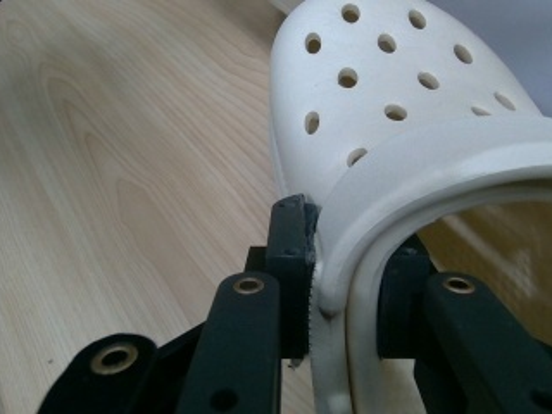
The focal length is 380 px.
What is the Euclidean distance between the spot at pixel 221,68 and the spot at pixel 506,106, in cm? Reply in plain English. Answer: Roughly 22.5 centimeters.
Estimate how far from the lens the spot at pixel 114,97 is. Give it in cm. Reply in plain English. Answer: About 30.1 centimeters.
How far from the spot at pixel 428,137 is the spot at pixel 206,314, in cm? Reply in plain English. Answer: About 16.2 centimeters, straight-line.
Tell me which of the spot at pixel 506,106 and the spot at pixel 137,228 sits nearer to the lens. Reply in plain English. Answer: The spot at pixel 506,106, it seems.
